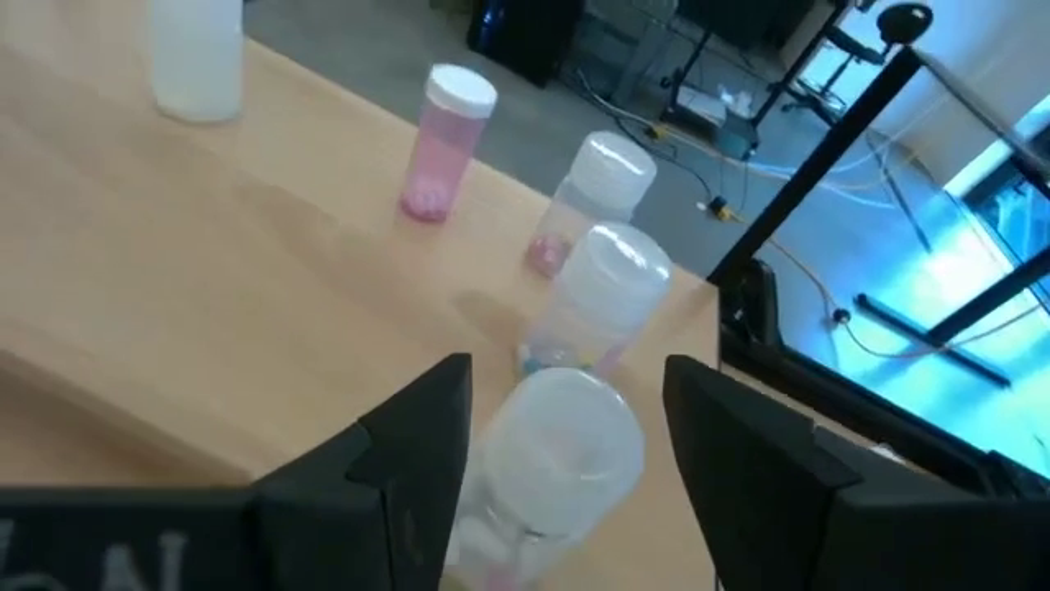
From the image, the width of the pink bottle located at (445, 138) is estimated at 0.024 m.
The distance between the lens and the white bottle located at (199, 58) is 0.211 m.
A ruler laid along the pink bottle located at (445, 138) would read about 0.065 m.
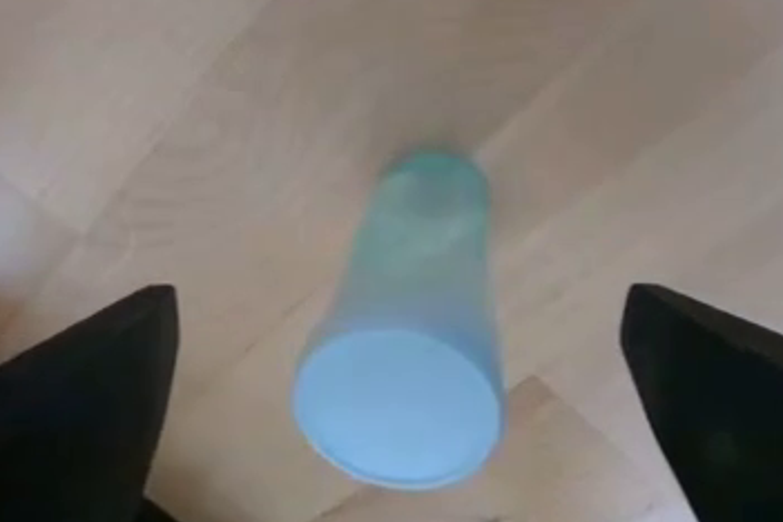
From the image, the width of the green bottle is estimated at 0.022 m.
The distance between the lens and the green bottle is 0.086 m.
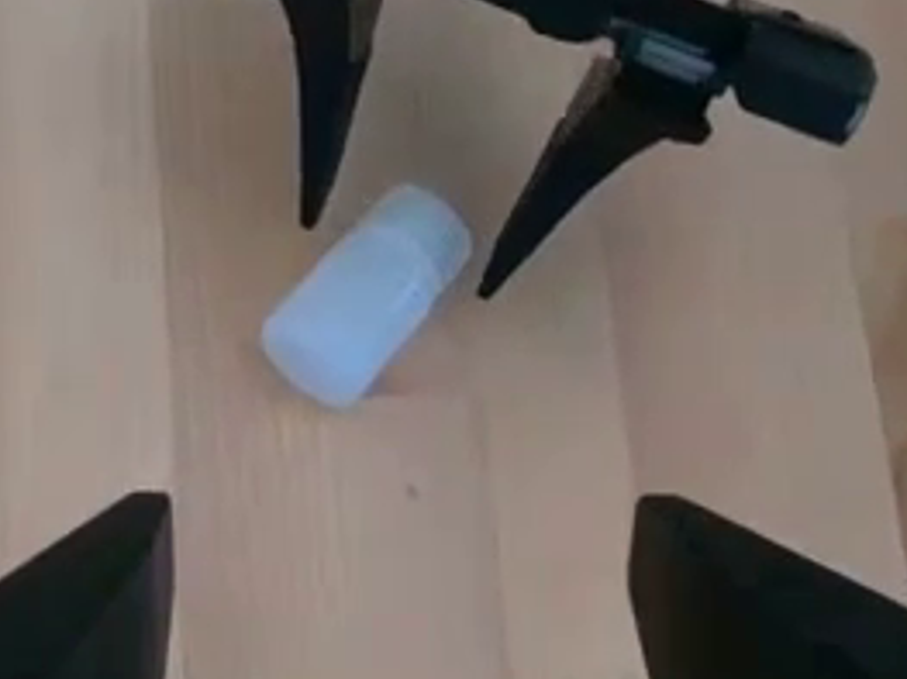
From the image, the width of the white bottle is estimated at 0.034 m.
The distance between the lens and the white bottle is 0.312 m.
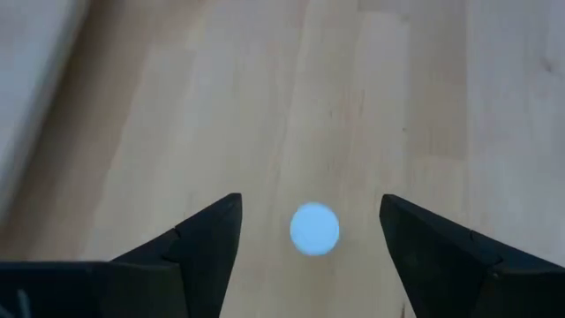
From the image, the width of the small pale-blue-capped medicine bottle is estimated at 0.026 m.
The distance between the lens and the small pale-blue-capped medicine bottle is 0.153 m.
